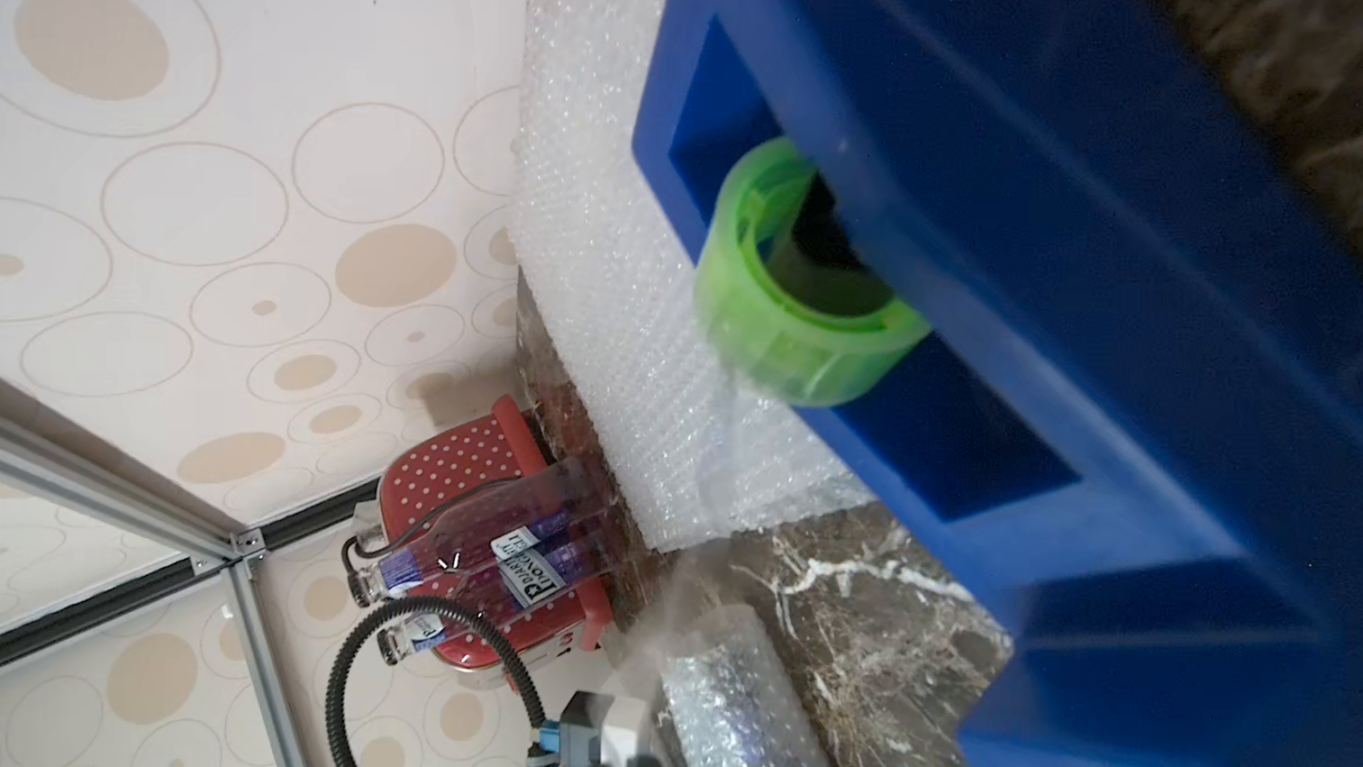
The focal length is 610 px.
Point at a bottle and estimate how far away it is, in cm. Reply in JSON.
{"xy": [485, 526], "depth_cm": 48.1}
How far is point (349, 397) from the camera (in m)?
0.69
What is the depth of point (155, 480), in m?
0.64
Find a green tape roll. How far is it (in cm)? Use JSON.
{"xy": [815, 357], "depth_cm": 9.8}
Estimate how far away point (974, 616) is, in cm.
18.7
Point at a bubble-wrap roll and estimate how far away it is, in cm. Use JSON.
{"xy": [749, 744], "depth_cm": 29.8}
